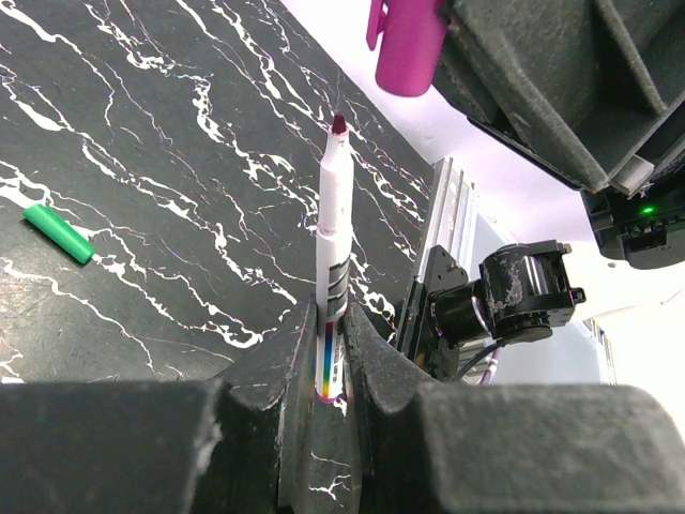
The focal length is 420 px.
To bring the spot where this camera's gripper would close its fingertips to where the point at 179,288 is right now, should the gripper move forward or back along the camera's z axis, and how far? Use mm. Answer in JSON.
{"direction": "forward", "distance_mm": 140}

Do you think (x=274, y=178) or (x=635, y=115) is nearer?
(x=635, y=115)

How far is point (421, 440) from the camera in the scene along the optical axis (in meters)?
0.035

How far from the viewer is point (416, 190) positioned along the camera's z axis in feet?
1.840

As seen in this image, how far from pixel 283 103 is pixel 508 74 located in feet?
1.279

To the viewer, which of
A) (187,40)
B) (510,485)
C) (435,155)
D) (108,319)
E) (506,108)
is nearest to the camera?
(510,485)

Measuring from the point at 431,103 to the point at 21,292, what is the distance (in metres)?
0.534

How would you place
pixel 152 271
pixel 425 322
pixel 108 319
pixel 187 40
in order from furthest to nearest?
pixel 425 322 → pixel 187 40 → pixel 152 271 → pixel 108 319

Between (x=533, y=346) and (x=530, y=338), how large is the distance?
282mm

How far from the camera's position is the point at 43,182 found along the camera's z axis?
0.837 feet

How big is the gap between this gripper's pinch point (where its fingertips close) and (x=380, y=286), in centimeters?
29.2

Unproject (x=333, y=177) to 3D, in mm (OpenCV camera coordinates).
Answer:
(0, -19, 97)

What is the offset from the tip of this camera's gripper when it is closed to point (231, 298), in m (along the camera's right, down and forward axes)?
(-0.075, 0.010, 0.165)

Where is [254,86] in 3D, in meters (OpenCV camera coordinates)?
(-0.081, -0.173, 0.417)

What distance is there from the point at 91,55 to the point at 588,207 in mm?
361

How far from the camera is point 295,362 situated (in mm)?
93

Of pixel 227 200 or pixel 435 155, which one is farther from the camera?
pixel 435 155

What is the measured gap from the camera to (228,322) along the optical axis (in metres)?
0.305

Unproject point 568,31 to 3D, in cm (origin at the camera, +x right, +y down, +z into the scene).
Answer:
(4.8, -4.6, 8.4)

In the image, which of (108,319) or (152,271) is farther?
(152,271)

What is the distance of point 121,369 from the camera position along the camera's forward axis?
0.247 m

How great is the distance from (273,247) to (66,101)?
180 millimetres

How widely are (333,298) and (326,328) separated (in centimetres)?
1.2

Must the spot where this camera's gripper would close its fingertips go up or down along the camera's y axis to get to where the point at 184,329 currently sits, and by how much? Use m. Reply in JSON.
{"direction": "down", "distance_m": 0.028}

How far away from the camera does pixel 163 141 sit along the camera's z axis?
1.060ft

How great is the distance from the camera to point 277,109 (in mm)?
428

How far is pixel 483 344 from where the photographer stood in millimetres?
515
